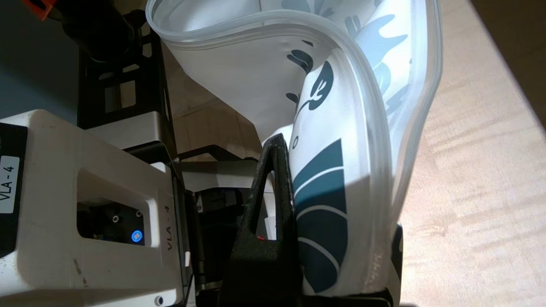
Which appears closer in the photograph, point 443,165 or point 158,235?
point 443,165

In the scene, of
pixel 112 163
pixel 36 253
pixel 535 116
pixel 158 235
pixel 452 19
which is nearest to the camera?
pixel 36 253

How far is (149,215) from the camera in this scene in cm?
39.8

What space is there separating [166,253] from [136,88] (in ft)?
0.925

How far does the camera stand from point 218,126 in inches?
47.62

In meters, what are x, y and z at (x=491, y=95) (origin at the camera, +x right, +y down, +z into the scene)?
(0.173, -0.046, 0.253)

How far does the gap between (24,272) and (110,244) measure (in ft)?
0.307

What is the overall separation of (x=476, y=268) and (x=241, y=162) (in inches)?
27.09

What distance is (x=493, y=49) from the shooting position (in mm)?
266

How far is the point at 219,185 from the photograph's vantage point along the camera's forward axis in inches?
32.92

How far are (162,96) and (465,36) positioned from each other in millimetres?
419

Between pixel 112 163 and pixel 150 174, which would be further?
pixel 150 174

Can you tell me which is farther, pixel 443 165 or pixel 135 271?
pixel 135 271

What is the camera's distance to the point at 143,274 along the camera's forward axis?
33.4cm

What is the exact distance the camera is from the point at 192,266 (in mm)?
455

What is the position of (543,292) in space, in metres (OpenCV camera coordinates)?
(0.173, 0.089, 0.205)

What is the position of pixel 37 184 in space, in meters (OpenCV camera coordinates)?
(-0.172, 0.022, 0.222)

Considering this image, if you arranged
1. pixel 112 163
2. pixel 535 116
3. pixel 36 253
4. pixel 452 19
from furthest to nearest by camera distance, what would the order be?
pixel 112 163 > pixel 452 19 > pixel 535 116 > pixel 36 253

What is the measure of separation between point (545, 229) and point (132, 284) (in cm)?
34.6

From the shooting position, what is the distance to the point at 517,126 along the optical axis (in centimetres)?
24.2

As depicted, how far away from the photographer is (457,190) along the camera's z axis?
0.773 ft

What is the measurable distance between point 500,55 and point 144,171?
0.387m

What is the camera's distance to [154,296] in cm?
39.2
